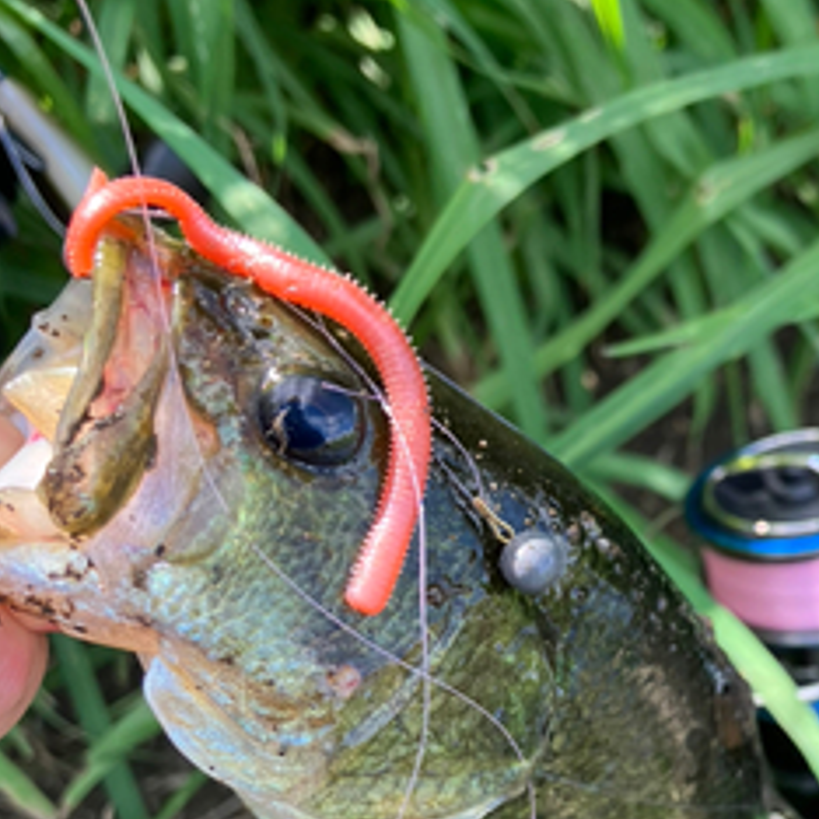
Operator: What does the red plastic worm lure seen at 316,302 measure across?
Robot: 0.6 centimetres
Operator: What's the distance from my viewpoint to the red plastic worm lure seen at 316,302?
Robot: 21.1 centimetres
